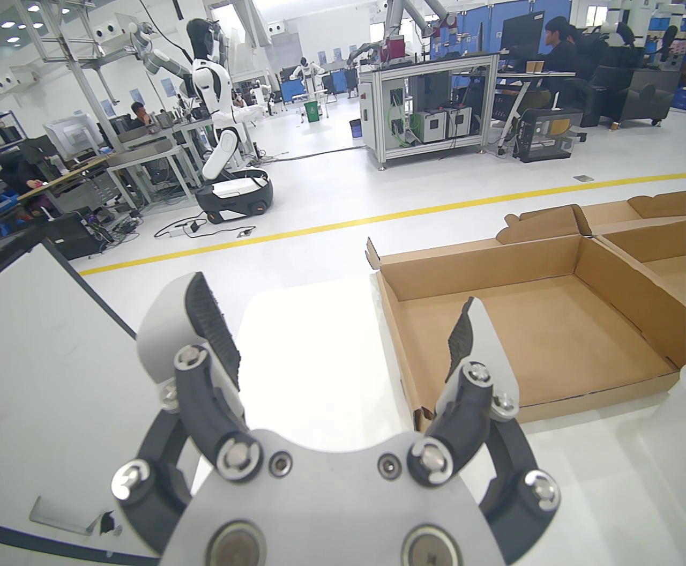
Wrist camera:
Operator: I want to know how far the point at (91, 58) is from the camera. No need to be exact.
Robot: 9ft.
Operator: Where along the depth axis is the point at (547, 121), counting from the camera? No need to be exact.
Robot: 7ft.
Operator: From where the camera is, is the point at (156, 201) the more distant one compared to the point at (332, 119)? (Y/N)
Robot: N.
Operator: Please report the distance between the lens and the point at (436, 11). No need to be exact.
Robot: 8ft.
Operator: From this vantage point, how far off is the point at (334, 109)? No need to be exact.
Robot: 18ft.
